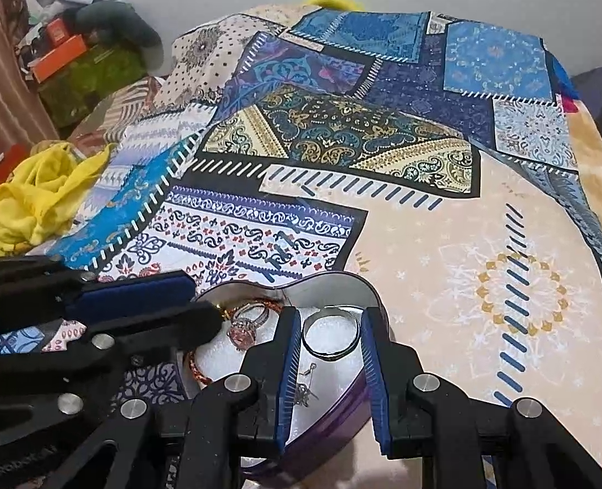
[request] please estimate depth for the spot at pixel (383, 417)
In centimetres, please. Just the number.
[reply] 7.0
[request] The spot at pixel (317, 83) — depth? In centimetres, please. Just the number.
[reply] 47.0
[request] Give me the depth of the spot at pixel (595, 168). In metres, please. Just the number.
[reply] 0.326
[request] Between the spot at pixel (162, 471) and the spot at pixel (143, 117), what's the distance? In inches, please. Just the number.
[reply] 25.7
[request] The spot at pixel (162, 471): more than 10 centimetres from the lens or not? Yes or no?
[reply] No.
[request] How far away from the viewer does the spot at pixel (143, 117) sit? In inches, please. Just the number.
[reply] 22.6
